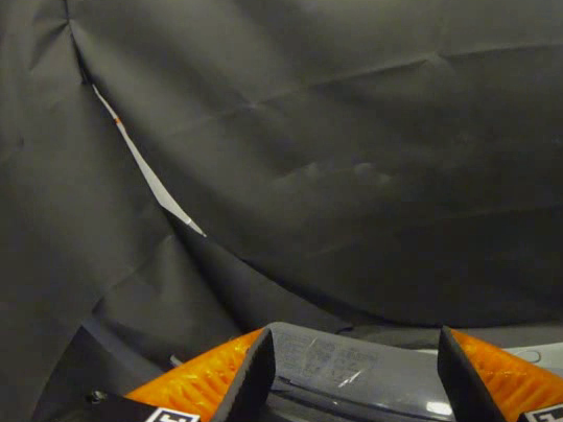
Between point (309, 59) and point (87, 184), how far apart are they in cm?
47.3

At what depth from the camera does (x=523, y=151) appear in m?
0.50

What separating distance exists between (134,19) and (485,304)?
1.11 meters

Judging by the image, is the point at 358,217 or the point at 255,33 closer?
the point at 255,33

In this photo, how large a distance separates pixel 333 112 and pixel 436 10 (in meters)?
0.27

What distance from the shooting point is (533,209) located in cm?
55.4

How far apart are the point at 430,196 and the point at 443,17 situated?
0.39 meters

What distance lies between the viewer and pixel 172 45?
0.52 m

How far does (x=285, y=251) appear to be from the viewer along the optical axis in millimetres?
790

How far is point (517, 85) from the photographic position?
435mm

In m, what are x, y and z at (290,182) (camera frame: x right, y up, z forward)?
(0.017, 0.065, 0.678)

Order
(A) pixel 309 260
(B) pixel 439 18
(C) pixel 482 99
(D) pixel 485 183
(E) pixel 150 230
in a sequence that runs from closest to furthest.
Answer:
(B) pixel 439 18 < (C) pixel 482 99 < (D) pixel 485 183 < (E) pixel 150 230 < (A) pixel 309 260

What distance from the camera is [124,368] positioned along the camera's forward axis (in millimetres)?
634

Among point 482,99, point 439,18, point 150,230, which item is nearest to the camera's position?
point 439,18

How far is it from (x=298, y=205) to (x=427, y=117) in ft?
1.07

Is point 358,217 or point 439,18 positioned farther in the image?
point 358,217

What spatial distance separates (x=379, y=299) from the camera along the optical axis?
0.87 meters

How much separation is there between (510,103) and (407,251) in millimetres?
428

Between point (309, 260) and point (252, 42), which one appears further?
point (309, 260)

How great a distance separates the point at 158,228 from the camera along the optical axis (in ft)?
2.24

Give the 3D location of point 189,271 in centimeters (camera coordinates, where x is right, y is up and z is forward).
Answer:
(-21.0, -15.1, 74.0)

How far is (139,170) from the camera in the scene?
638 mm

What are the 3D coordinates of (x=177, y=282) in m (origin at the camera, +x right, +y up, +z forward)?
(-0.236, -0.177, 0.720)
